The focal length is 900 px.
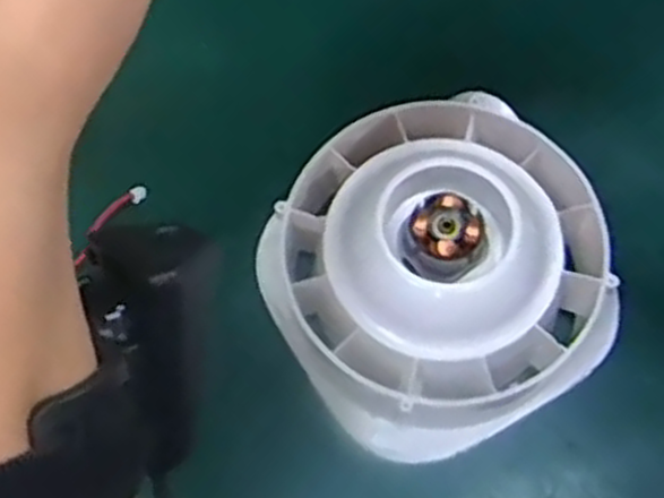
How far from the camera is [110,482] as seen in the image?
0.21m

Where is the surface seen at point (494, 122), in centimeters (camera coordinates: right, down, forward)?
(6.9, -5.3, 38.3)

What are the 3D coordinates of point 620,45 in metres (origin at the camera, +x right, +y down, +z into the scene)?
(0.138, -0.097, 0.433)

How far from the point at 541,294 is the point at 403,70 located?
0.534 ft

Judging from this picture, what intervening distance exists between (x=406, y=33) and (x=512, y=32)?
53 mm

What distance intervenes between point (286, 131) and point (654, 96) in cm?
18.5

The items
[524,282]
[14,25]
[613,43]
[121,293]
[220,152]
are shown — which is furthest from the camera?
[220,152]

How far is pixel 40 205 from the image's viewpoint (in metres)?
0.17

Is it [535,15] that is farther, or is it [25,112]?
[535,15]

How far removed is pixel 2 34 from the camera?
0.502 feet

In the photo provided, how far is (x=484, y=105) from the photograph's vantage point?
38.4 cm

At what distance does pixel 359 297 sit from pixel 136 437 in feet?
0.49

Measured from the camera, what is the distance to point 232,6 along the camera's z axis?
46.2 cm

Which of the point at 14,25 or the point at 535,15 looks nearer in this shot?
the point at 14,25

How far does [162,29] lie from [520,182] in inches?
8.18

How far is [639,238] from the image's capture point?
41.4cm

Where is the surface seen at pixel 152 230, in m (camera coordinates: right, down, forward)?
(-0.051, -0.005, 0.257)

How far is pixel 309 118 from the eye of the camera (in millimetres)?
477

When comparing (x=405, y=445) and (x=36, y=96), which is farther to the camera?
(x=405, y=445)

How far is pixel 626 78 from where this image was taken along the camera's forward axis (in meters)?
0.44

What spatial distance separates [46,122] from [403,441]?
0.796 feet

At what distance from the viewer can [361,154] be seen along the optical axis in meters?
0.38

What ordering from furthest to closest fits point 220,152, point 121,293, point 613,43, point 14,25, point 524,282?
1. point 220,152
2. point 613,43
3. point 524,282
4. point 121,293
5. point 14,25
